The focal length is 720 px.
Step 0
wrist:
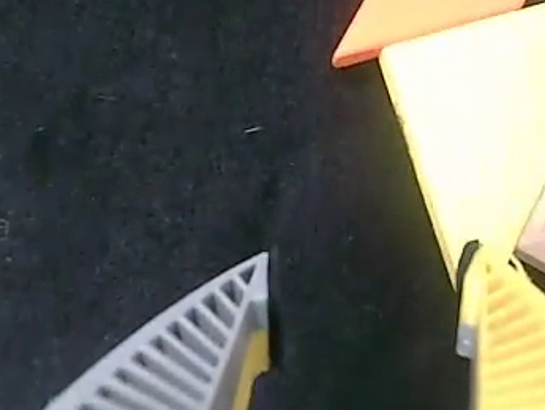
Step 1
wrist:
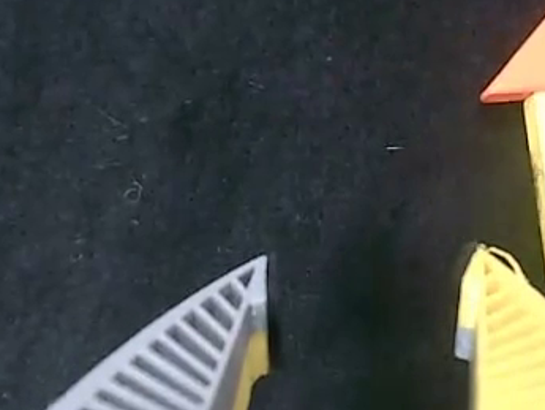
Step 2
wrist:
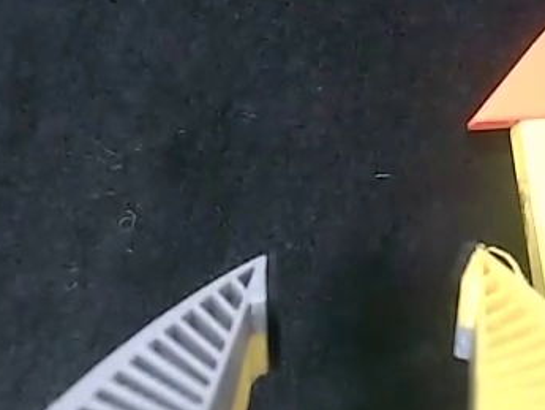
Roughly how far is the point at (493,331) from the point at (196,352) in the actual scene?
~5.0cm
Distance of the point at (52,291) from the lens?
~17.3cm
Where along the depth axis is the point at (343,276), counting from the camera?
~17.5cm
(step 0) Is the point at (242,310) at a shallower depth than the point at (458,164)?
yes
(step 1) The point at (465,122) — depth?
~17.6cm
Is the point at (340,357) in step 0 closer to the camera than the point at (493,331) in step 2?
no
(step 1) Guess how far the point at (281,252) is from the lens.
~17.1cm
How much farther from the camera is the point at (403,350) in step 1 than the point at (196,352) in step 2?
5.8cm
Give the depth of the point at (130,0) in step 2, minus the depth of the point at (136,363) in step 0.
7.7cm
